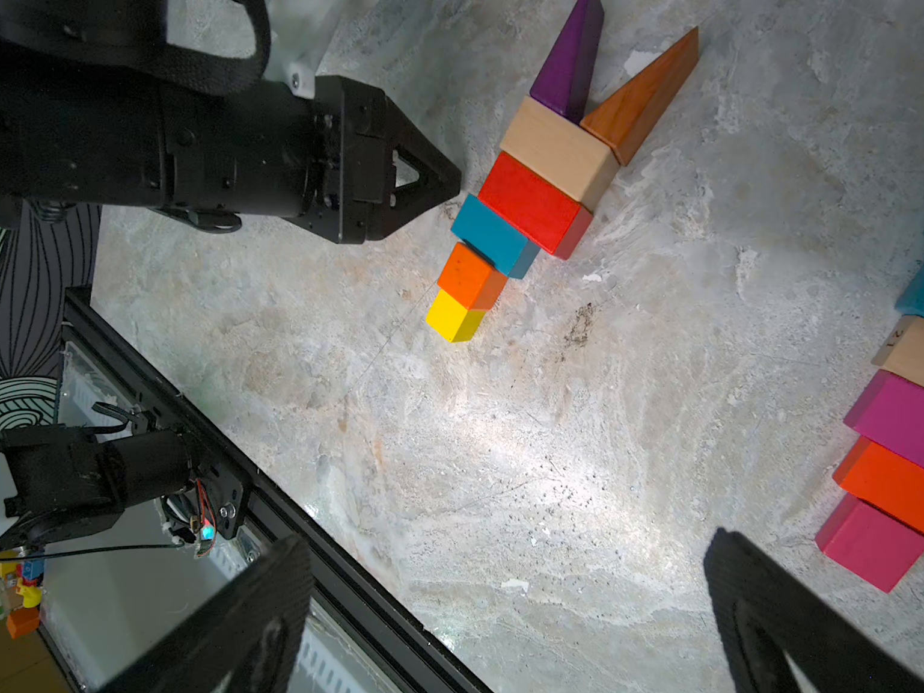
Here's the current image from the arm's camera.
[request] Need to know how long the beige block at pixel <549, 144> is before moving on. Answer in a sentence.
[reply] The object referred to as the beige block at pixel <549, 144> is roughly 64 mm long.
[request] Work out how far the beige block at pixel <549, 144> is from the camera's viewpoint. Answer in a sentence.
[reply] From the viewpoint of this photo, the beige block at pixel <549, 144> is 224 mm away.
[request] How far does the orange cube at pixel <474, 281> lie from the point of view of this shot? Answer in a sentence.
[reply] The picture puts the orange cube at pixel <474, 281> at a depth of 250 mm.
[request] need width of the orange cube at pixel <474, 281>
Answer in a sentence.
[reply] The real-world width of the orange cube at pixel <474, 281> is close to 38 mm.
